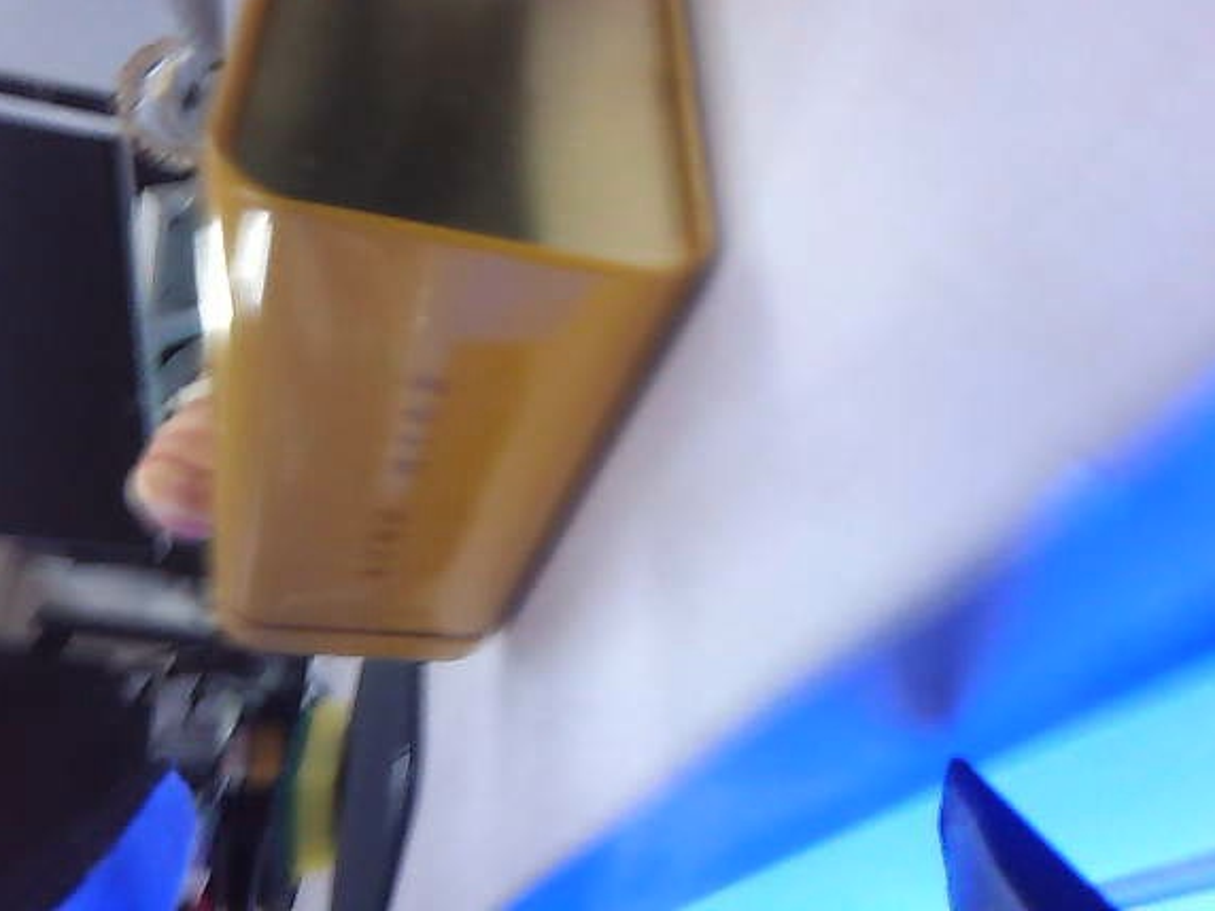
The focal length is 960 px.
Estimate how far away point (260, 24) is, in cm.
12.2
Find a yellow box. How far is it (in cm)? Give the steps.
Location: (459, 241)
Endpoints: (202, 274), (695, 274)
Size in the image = 695 - 202 = 493 px
Physical size ≈ 6.1 cm
Depth = focal length · physical size / size in the image = 960 · 6.1 / 493 = 11.9 cm
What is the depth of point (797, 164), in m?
0.104
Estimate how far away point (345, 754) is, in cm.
66.9
